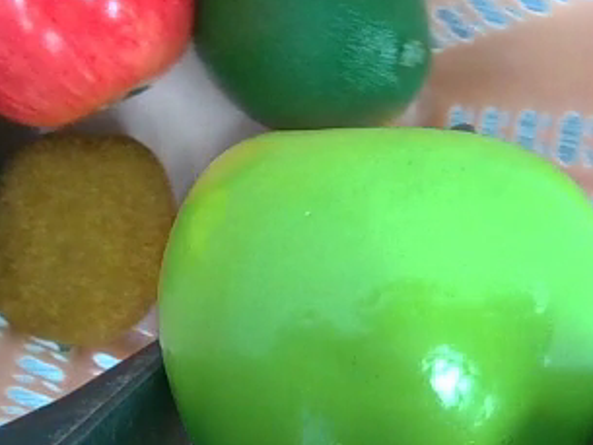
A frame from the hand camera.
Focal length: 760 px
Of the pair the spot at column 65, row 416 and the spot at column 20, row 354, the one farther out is the spot at column 20, row 354.
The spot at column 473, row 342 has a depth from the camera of 3.8 inches.
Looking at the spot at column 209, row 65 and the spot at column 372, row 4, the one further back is the spot at column 209, row 65.
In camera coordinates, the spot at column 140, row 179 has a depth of 9.7 inches.
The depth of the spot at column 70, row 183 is 9.4 inches.
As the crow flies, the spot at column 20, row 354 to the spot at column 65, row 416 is 6.0 inches.
